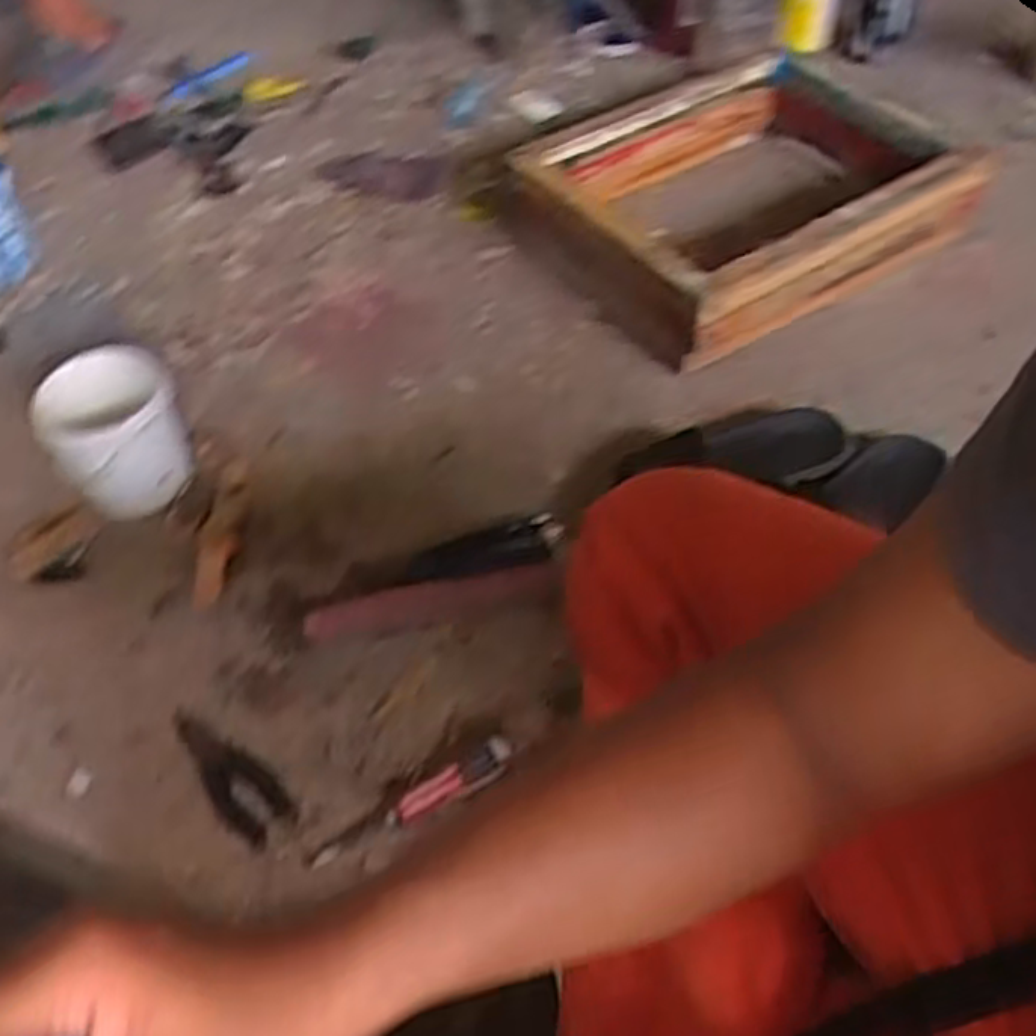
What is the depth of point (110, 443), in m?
1.02
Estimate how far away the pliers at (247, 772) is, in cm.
90.2
